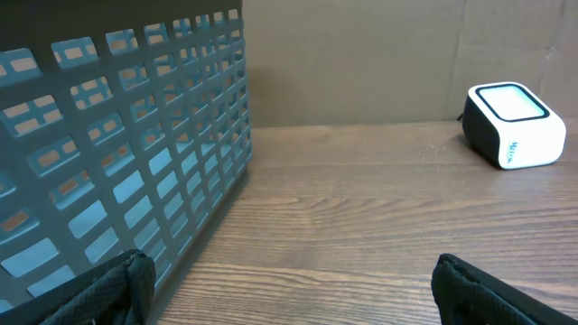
| closest to lens, the white box located at (514,125) or point (279,249) | Point (279,249). |
| depth reading for point (450,60) | 52.2 centimeters. |
| greater camera distance (point (277,127), point (252,275)) | Point (277,127). |
